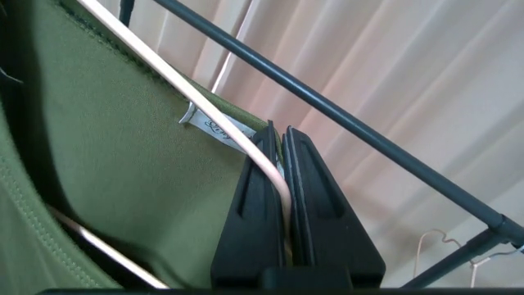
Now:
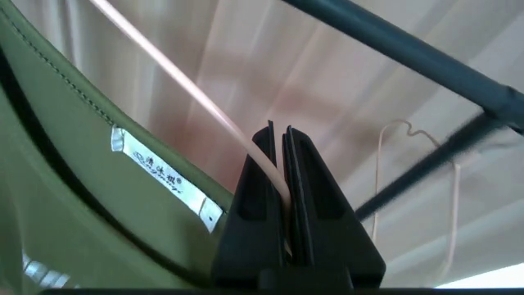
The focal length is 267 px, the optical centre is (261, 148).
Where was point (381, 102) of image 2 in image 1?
[423, 212]
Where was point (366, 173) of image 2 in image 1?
[406, 277]
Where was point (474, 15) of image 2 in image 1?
[497, 161]
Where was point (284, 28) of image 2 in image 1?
[351, 144]
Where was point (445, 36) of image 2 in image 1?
[476, 171]
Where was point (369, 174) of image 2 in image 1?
[410, 279]
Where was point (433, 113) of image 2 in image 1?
[470, 232]
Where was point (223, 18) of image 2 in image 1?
[309, 130]
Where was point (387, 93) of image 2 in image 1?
[428, 206]
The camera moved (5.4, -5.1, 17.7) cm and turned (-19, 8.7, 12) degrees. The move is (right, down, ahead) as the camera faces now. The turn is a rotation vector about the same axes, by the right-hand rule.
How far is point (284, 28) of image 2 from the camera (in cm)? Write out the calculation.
Same point in image 1: (351, 144)
Lens distortion: small
Corrected for the turn = (351, 144) rotated by (19, -8.7, -12) degrees = (300, 38)
Disparity in x = 300 − 284 = 16 px
Pixels from centre = 300 − 261 = 39 px
Depth = (focal length × move right − pixels from centre × move ahead) / disparity = (267 × 5.4 − 39 × 17.7) / 16 = (1441.8 − 690.3) / 16 = 751.5 / 16 = 47.0 cm
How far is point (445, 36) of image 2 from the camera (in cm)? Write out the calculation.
Same point in image 1: (476, 171)
Lens distortion: small
Corrected for the turn = (476, 171) rotated by (19, -8.7, -12) degrees = (416, 44)
Disparity in x = 416 − 445 = -29 px
Pixels from centre = 416 − 261 = 155 px
Depth = (focal length × move right − pixels from centre × move ahead) / disparity = (267 × 5.4 − 155 × 17.7) / (-29) = (1441.8 − 2743.5) / (-29) = -1301.7 / (-29) = 44.9 cm
